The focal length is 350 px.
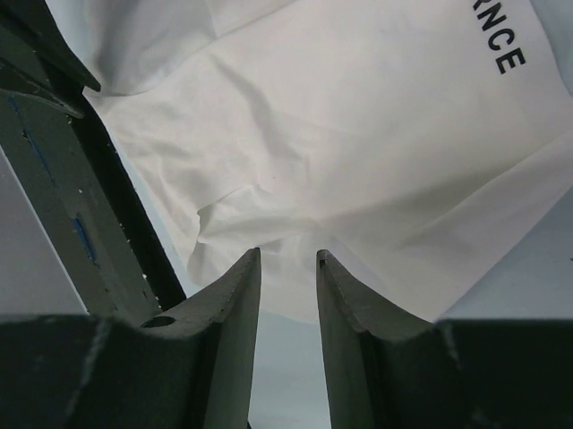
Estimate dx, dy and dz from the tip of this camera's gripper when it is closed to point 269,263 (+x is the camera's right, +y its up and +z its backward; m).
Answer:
(-0.012, -0.011, -0.063)

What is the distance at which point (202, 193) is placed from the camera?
22.2cm

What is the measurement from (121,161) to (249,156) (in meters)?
0.139

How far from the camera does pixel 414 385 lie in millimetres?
41

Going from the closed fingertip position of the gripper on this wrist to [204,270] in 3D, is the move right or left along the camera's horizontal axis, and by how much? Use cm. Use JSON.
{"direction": "left", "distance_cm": 5.9}

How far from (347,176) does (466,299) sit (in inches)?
3.09

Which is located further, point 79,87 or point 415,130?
point 79,87

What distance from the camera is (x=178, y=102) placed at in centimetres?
20.8

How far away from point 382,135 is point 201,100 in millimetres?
105

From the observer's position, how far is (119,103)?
236 millimetres

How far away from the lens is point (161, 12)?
7.61 inches

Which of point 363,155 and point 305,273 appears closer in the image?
point 363,155

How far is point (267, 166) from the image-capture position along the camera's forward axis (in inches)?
7.47

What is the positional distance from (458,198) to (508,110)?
0.038 meters

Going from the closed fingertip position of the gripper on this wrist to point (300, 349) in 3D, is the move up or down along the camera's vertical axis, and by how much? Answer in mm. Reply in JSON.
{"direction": "down", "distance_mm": 68}

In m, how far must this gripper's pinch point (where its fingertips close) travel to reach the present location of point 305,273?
0.054

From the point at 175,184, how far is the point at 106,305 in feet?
0.563

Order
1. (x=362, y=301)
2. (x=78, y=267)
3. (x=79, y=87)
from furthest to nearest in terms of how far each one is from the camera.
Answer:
(x=78, y=267) > (x=79, y=87) > (x=362, y=301)

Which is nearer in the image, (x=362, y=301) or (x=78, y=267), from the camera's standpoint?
(x=362, y=301)

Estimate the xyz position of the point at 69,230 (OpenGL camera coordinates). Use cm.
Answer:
(-20.3, -1.2, -31.8)

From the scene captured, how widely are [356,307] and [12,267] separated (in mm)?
492

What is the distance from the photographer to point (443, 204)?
0.492ft

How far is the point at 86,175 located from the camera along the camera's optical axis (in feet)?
0.919

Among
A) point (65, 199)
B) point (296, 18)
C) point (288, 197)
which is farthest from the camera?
point (65, 199)

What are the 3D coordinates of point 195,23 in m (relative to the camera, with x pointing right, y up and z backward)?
(-0.050, 0.103, -0.184)

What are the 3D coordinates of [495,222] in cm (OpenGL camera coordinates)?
(8.4, -0.3, -14.2)

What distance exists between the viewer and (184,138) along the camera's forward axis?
8.46 inches
